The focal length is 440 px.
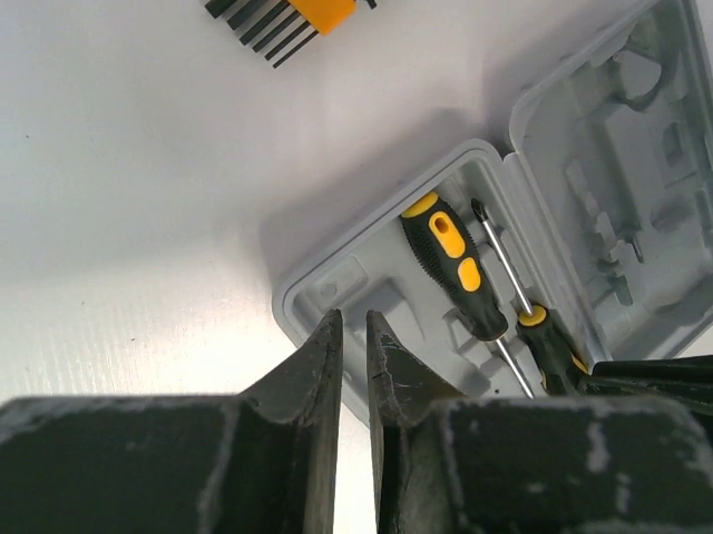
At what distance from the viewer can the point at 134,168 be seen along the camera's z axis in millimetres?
165

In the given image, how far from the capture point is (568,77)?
0.697ft

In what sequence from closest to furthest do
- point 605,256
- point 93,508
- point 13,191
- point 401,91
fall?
point 93,508 → point 13,191 → point 401,91 → point 605,256

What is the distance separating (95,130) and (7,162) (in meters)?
0.031

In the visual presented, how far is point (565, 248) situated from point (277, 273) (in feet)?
0.489

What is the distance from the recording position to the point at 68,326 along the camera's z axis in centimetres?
17.0

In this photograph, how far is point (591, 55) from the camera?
0.694 ft

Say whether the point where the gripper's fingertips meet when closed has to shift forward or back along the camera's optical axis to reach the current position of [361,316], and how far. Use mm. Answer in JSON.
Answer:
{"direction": "forward", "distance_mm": 53}

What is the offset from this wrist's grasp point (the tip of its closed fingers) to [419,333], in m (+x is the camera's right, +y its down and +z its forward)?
(0.032, 0.014, 0.067)

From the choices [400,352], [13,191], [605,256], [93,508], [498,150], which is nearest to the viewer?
[93,508]

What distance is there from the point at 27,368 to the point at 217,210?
0.318 ft

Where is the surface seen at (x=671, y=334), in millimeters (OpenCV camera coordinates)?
(203, 43, 279)

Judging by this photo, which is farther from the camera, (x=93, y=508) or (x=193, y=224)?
(x=193, y=224)

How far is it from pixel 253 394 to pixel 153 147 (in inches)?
4.93

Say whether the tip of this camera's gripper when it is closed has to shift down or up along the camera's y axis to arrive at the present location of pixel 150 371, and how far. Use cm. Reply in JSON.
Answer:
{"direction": "down", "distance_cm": 2.6}

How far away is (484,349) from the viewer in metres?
0.229

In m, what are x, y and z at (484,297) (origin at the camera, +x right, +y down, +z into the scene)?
(0.059, 0.014, 0.207)

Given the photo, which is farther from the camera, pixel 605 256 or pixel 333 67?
pixel 605 256

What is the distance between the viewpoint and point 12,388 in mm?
169

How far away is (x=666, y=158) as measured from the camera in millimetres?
242

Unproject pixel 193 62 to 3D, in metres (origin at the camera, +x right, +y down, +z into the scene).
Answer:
(-0.063, -0.078, 0.163)

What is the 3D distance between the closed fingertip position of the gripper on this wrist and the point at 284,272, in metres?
0.058

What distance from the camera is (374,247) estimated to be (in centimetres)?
20.4

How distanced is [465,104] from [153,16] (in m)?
0.135

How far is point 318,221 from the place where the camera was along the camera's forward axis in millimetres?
194

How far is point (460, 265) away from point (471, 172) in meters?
0.042

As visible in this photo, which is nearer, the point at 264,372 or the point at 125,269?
the point at 125,269
